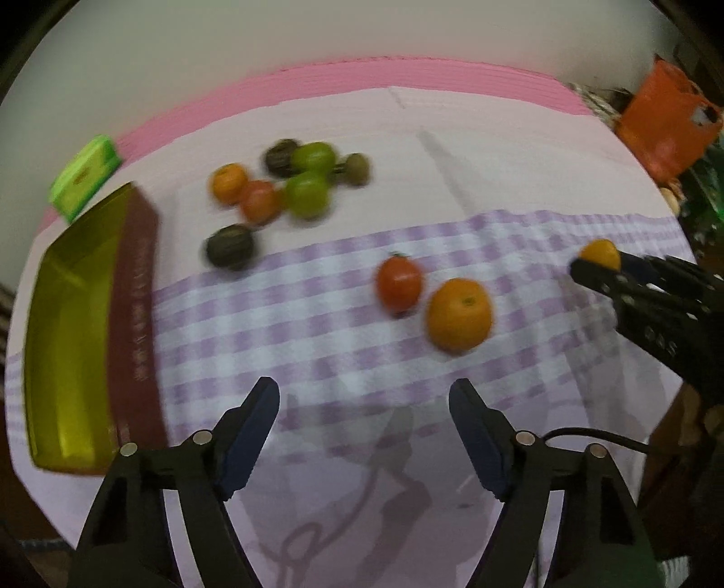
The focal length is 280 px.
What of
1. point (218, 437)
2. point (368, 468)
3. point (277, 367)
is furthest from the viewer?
point (277, 367)

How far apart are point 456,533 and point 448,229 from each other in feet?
0.681

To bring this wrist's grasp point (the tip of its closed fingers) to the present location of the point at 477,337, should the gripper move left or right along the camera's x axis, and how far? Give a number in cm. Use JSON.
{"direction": "right", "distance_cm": 6.2}

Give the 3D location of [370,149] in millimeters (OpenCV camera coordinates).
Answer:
(7, -144, 230)

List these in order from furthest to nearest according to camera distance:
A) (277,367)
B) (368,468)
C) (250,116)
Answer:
(250,116) → (277,367) → (368,468)

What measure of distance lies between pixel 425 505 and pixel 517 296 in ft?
0.486

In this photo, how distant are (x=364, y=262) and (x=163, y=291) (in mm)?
158

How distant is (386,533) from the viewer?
0.121 metres

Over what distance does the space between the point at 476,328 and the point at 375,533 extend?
131 mm

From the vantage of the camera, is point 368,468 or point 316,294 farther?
point 316,294

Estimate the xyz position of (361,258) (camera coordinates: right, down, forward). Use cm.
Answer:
(-0.2, -3.2, 18.6)

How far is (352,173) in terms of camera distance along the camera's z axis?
0.199 meters

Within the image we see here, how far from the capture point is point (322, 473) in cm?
13.6

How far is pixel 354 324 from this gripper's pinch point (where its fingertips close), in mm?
46

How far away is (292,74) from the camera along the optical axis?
1.034 ft

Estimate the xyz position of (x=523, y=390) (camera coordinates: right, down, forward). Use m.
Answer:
(0.102, 0.054, 0.153)

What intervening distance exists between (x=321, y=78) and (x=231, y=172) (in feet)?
0.830

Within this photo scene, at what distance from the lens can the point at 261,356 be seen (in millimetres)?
160

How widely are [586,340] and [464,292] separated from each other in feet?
0.398

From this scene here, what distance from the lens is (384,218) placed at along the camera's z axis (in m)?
0.199

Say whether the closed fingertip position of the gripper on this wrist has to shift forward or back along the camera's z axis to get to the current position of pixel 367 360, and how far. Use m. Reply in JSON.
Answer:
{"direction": "forward", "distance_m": 0.030}

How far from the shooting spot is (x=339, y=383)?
6.12 inches

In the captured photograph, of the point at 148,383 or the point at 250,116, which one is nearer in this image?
the point at 148,383

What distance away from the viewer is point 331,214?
20.0 centimetres

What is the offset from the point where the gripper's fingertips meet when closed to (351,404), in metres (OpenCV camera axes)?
(-0.007, 0.020, 0.021)

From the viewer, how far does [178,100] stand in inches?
11.96

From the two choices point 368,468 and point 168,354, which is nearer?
point 368,468
